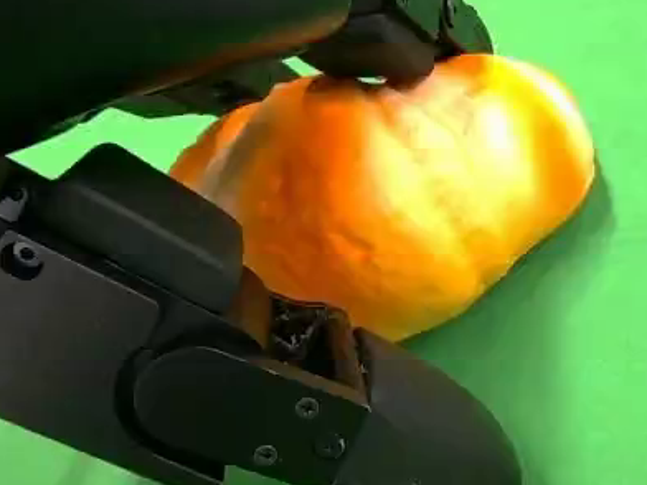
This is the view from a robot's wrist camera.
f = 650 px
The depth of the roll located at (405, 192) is 0.128 metres.
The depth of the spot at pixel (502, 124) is 0.134 metres.
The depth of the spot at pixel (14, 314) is 0.077 metres.
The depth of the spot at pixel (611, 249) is 0.146 metres.
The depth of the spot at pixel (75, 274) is 0.078 metres.
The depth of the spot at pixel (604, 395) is 0.120 metres.
